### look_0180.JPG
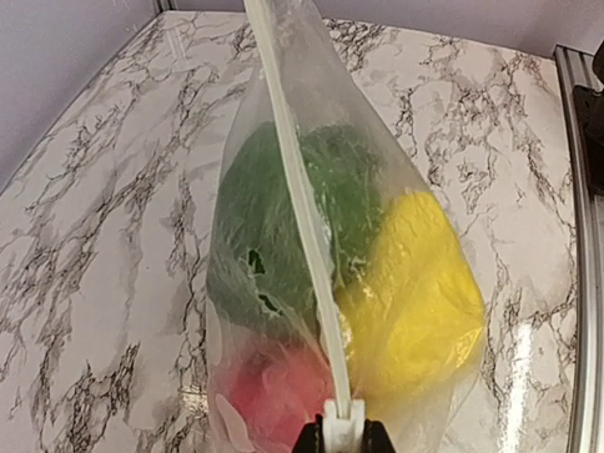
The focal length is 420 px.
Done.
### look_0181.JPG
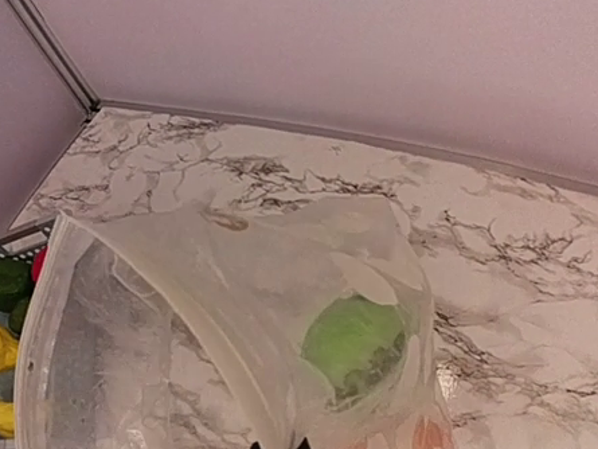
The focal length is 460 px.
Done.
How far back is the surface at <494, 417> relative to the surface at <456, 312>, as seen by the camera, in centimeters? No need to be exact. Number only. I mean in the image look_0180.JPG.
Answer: 13
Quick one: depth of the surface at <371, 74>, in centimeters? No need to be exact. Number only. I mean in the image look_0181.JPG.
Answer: 52
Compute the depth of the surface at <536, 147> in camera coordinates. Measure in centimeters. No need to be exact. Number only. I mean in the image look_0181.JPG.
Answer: 49
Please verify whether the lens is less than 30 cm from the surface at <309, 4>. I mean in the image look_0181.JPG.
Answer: no
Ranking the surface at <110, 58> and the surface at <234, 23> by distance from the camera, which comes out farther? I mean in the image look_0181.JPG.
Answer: surface at <110, 58>
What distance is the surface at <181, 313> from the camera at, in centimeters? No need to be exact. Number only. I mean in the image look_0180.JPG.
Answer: 37
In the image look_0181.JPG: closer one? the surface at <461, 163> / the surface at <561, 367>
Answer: surface at <561, 367>
